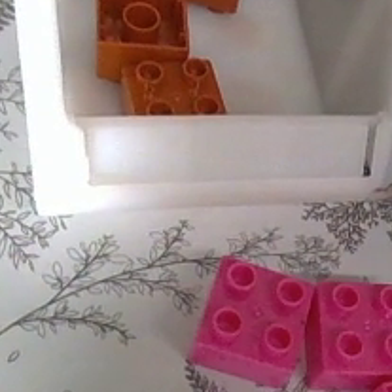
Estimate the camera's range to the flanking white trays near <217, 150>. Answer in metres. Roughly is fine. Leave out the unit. 0.23
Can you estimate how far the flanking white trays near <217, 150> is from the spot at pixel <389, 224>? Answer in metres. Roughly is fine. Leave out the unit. 0.08
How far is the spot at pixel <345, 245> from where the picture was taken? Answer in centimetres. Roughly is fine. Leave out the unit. 27
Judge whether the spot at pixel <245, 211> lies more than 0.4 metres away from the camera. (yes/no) No
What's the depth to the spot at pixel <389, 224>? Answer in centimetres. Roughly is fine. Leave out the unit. 27
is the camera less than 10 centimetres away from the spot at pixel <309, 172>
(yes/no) No
